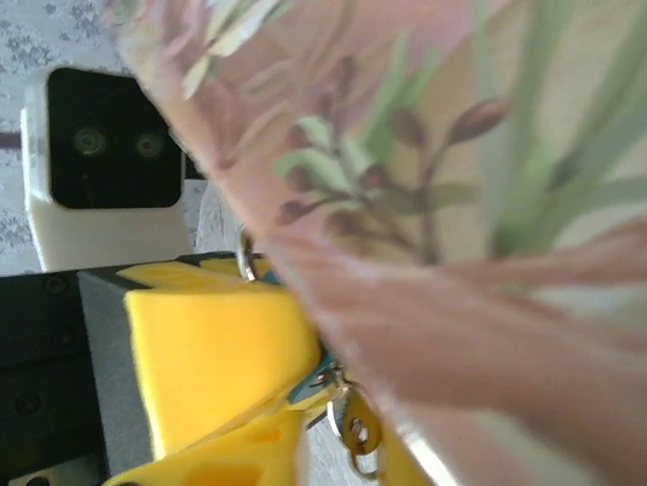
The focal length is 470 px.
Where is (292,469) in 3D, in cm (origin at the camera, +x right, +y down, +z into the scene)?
(-0.5, 3.4, 7.1)

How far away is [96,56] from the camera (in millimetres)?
629

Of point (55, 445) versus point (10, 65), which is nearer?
point (55, 445)

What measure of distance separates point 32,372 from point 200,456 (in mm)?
80

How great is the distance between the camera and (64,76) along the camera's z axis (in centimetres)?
13.8

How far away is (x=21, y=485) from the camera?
11.9cm

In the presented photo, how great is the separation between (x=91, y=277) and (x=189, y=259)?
33mm

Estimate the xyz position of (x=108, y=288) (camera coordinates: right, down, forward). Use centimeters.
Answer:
(-4.9, 1.0, 10.8)

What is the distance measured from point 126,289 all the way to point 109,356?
0.022m

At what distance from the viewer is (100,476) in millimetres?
130

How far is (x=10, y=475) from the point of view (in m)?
0.119

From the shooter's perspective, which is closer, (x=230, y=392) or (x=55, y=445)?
(x=230, y=392)

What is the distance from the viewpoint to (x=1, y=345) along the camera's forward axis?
12.4cm

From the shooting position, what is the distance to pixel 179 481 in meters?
0.067

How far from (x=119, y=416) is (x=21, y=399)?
0.033 meters

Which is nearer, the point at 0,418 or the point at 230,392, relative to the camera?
the point at 230,392

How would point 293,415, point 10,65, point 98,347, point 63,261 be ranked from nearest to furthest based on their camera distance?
point 293,415
point 98,347
point 63,261
point 10,65

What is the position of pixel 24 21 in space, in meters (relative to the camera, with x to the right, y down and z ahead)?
(-0.367, -0.273, 0.588)

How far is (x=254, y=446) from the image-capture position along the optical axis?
0.075 m

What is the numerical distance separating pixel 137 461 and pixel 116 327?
0.099 feet

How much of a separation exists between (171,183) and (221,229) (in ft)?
1.405

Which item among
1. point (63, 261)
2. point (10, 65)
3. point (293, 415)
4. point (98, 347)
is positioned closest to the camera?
point (293, 415)

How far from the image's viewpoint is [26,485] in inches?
4.73
